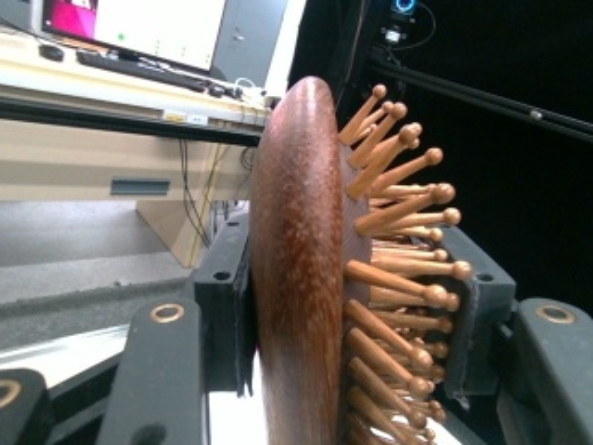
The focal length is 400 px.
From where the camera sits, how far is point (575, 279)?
1000 mm

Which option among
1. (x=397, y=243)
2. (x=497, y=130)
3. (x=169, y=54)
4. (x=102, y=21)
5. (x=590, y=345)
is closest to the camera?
(x=590, y=345)

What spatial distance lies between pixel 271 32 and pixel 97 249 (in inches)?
146.44

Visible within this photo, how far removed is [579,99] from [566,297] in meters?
0.489

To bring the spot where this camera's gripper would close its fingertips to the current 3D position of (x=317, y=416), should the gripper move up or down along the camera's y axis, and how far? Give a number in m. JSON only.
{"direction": "down", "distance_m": 0.026}

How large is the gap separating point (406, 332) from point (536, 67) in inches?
46.72

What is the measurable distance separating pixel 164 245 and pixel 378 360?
1874mm

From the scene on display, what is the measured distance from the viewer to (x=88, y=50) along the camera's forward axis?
4.620 feet

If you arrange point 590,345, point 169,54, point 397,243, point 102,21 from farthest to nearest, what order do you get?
point 169,54
point 102,21
point 397,243
point 590,345

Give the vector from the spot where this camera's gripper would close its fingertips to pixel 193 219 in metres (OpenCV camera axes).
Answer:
(-0.431, -0.018, 1.533)

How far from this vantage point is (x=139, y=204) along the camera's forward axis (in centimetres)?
204.0

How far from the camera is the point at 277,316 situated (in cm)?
7.1

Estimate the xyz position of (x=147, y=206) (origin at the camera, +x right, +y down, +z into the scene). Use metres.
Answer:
(-0.734, -0.077, 1.969)

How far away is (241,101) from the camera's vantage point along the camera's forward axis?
1.588 m

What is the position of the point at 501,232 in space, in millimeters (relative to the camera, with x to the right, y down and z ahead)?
(575, 29, 1131)

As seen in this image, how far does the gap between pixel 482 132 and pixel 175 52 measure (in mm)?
1187

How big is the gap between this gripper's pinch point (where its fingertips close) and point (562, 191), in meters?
1.108

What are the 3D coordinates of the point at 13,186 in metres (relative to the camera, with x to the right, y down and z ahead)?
(-0.854, -0.109, 1.199)

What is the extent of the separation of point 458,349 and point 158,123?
41.91 inches

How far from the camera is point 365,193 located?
95 mm

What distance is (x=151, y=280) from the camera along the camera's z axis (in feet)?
5.198

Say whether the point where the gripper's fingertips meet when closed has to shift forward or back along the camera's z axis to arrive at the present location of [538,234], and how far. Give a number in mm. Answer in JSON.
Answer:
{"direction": "forward", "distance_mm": 945}

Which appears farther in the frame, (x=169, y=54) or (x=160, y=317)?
(x=169, y=54)

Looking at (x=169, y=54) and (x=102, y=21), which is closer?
(x=102, y=21)

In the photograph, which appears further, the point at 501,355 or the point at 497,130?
the point at 497,130

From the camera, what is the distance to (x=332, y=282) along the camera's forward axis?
69 mm

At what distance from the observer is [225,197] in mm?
1698
